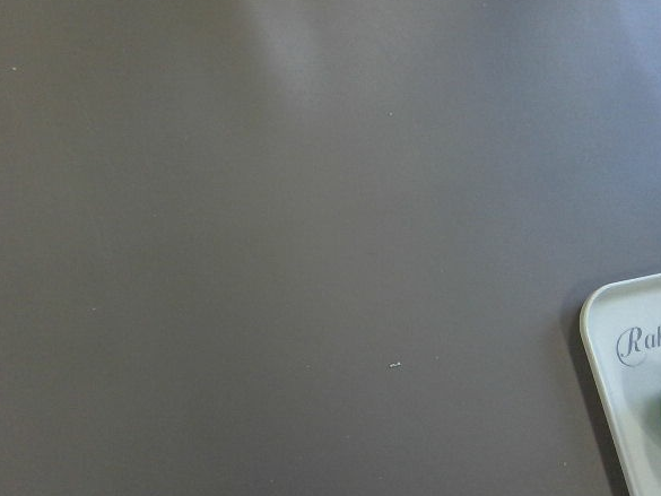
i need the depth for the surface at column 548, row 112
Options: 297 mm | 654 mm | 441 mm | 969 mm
441 mm

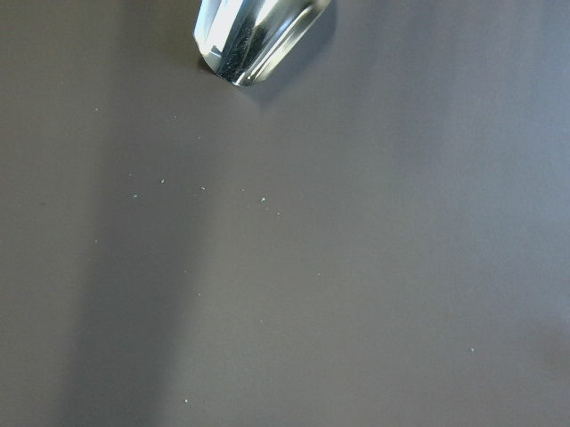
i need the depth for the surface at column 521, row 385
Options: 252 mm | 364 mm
364 mm

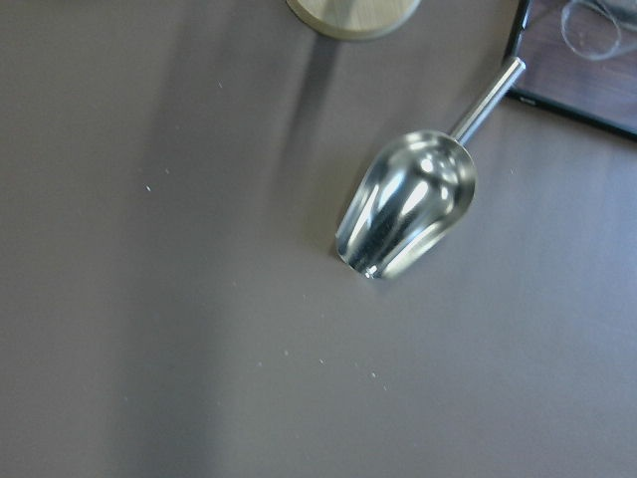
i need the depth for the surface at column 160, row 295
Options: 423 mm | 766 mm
423 mm

